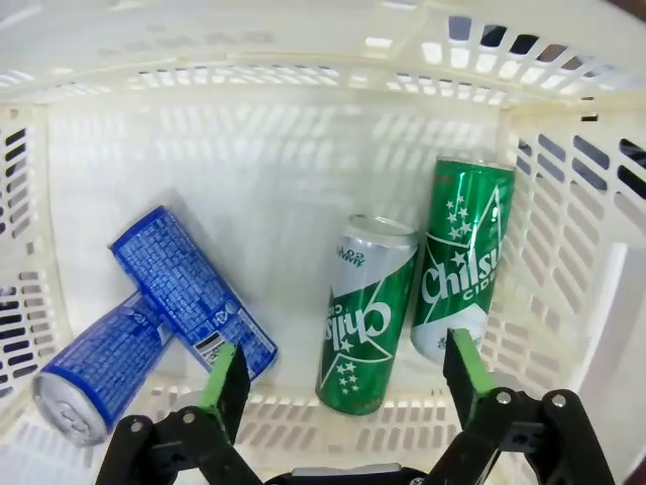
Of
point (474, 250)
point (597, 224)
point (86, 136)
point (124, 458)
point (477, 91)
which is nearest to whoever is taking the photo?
point (124, 458)

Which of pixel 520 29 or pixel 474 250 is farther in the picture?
pixel 474 250

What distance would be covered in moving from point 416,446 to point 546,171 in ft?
0.668

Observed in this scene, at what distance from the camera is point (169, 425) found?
0.298ft

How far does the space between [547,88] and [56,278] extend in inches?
14.82

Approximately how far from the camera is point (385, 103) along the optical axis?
0.740 ft

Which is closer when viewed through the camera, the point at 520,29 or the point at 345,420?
the point at 520,29

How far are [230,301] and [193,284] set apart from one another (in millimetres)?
27

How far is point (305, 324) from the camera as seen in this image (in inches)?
10.71

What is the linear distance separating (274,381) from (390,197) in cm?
17.3

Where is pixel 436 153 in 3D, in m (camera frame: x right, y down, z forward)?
(0.076, -0.065, 0.235)

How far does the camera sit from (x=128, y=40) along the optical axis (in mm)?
106

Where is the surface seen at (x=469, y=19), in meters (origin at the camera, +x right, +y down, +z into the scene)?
(0.042, -0.065, 0.085)

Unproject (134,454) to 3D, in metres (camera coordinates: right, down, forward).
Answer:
(-0.050, 0.054, 0.076)

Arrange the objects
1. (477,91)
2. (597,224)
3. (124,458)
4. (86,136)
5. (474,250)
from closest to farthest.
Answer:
(124,458)
(597,224)
(477,91)
(474,250)
(86,136)

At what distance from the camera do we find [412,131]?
9.11 inches

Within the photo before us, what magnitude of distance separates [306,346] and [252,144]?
155 mm

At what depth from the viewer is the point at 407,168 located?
0.239 metres

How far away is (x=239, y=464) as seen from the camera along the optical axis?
7.6cm

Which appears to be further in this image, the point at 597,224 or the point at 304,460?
the point at 304,460

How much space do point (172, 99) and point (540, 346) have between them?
0.922 feet

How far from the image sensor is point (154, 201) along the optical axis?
0.808 feet

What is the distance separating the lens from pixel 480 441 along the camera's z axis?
0.252 ft
